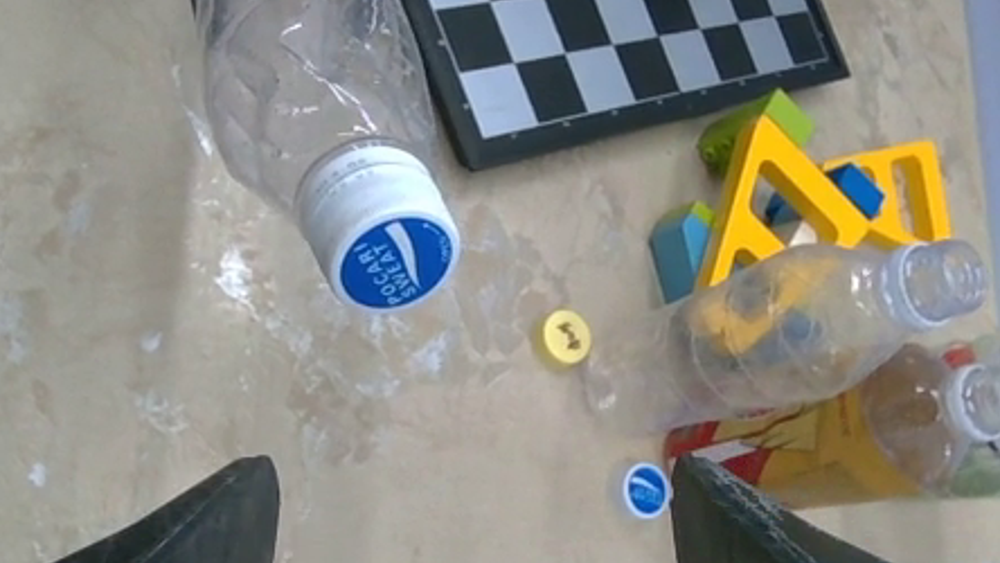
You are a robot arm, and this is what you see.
- Judged from the camera's view, is the sentence 'the capped bottle at (296, 21) is not on the gripper's left' true or false?
- False.
- Suppose the picture were reflected as in a mirror. Where would the capped bottle at (296, 21) sit relative to the gripper, right or left?
- Right.
